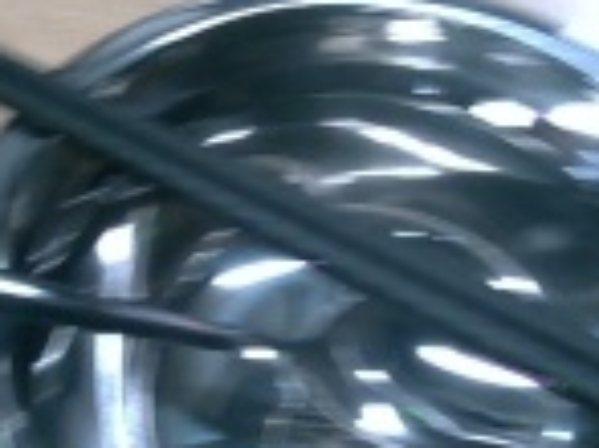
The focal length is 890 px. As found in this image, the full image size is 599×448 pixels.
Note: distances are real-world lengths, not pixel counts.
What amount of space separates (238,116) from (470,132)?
0.045 meters

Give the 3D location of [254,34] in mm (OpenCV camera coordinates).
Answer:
(-8, -34, 165)

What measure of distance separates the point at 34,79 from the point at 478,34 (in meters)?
0.080

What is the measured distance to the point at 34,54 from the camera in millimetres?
223

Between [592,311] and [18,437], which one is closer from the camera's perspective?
[18,437]

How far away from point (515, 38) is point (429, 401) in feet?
0.223

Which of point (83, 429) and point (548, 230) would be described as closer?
point (83, 429)

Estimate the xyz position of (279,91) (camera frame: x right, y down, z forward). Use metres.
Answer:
(-0.004, -0.025, 0.172)

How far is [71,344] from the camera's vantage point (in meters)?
0.143

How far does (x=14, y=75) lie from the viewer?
0.487 ft

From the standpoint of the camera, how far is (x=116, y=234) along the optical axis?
15.5 cm

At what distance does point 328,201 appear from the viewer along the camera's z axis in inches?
6.94

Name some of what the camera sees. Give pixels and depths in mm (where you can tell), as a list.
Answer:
- black chopstick (258,205)
- shiny metal bowl (380,433): 160 mm

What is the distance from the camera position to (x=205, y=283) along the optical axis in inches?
6.58

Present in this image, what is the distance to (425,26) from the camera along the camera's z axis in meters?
0.169

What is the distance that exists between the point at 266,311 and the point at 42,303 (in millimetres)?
52

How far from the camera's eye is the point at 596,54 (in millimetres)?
166

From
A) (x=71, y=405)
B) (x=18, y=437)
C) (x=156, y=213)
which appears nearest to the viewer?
(x=18, y=437)
